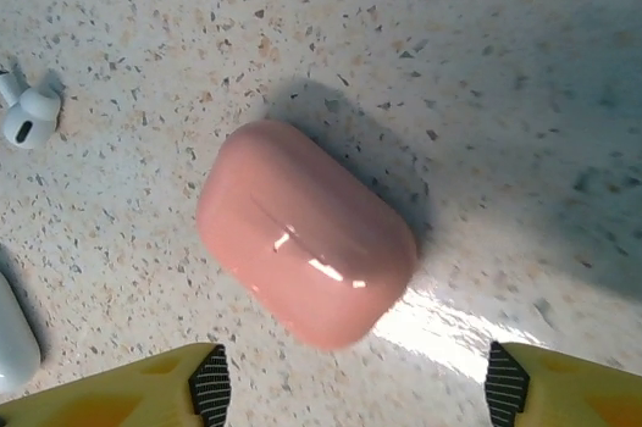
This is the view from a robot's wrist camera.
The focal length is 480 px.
sideways move to the white earbud at (32, 117): 0.11 m left.
remaining stroke from the fingertips to the white earbud at (32, 117): 0.09 m.
up-down alignment to the white earbud at (32, 117), tool frame: 0.02 m up.
